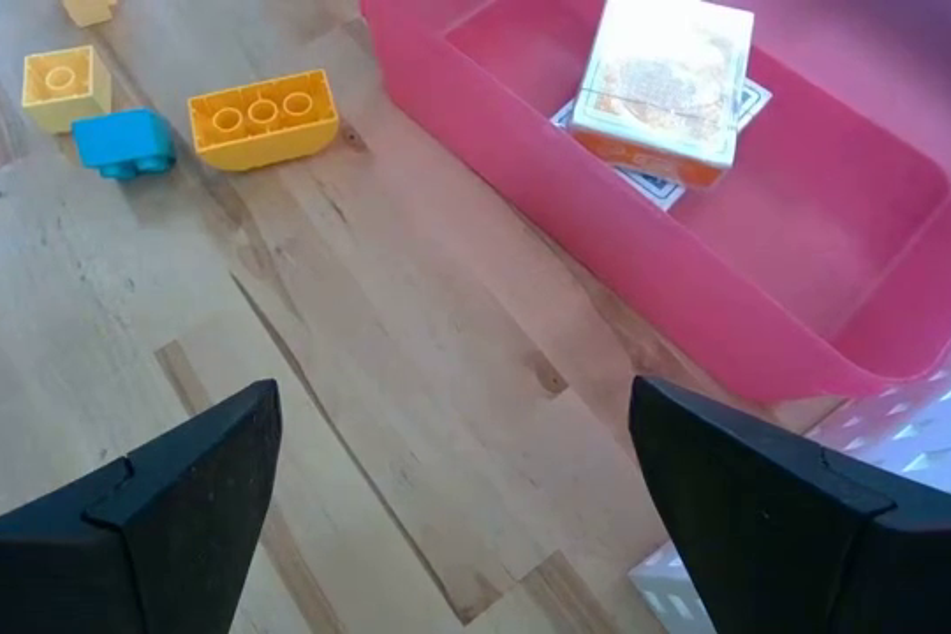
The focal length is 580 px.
In the plane perpendicular to the gripper's axis, the tool must move to align with the yellow brick at pixel [67, 80] by 17.4 cm to the left and 6.6 cm up.
I need to move sideways to line up with the pink plastic tray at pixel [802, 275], and the move is 16.0 cm to the right.
The approach depth from the fingertips to the yellow brick at pixel [67, 80] is about 19.3 cm.
To be level with the pink plastic tray, the gripper must still advance 14.6 cm.
